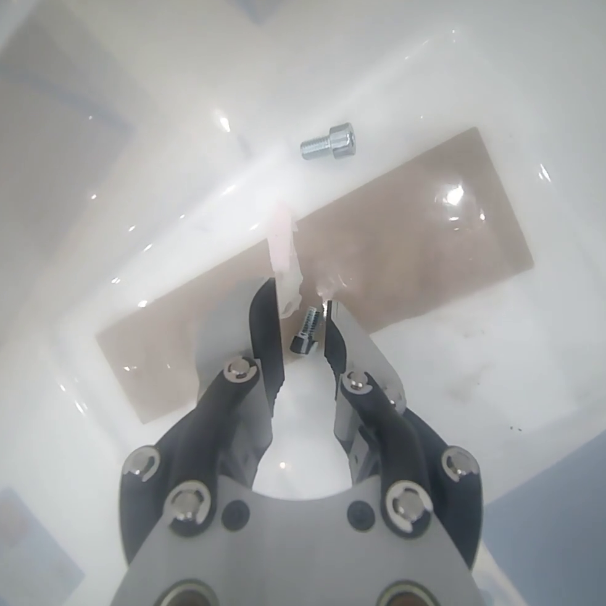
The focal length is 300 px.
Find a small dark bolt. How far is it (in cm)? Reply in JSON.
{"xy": [304, 331], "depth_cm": 13.5}
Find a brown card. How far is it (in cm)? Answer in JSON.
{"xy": [425, 231], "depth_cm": 12.5}
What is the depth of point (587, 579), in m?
0.134
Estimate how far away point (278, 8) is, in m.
0.122
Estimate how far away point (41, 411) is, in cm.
19.6
